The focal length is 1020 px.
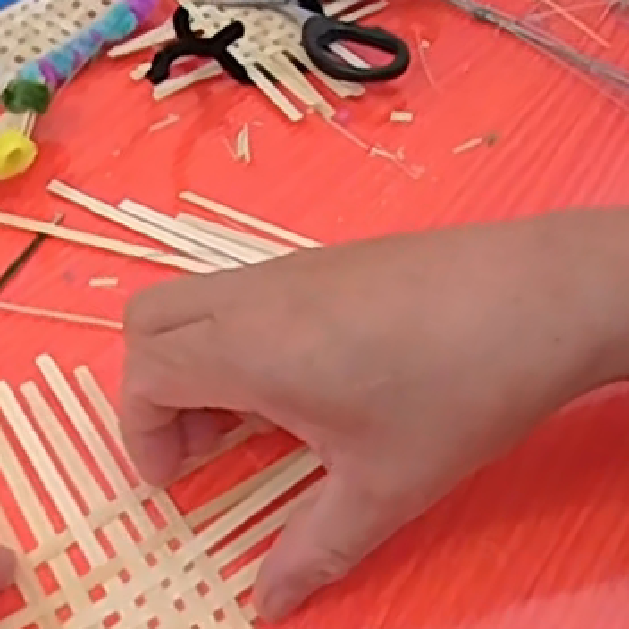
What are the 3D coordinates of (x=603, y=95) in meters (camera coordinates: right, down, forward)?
(0.123, -0.093, 0.427)

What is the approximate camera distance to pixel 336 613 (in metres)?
0.299

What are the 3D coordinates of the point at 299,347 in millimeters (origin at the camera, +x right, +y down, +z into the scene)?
(-4, 8, 260)

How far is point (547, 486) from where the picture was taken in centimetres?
31.9

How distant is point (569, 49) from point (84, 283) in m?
0.234

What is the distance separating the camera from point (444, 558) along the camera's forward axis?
30.9 centimetres

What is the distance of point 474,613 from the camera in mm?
299

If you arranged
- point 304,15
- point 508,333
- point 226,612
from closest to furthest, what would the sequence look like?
1. point 508,333
2. point 226,612
3. point 304,15

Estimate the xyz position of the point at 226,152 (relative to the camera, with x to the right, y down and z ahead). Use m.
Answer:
(-0.036, -0.065, 0.409)

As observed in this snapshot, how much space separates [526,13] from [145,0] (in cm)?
17.3

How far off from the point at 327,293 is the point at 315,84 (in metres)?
0.186

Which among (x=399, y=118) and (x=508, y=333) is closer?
(x=508, y=333)

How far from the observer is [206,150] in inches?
16.15

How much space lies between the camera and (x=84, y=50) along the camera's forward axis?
0.436 m

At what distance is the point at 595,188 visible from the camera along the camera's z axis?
411 mm

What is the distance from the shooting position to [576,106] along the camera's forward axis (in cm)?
42.9

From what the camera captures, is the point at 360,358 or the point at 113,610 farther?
the point at 113,610

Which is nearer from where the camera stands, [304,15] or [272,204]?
[272,204]

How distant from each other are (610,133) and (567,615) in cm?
20.9

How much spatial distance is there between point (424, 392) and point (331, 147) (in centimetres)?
18.1

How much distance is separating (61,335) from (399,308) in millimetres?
146

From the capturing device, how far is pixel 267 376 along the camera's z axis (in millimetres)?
262

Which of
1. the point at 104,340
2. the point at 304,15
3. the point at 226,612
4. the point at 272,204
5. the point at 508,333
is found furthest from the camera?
the point at 304,15
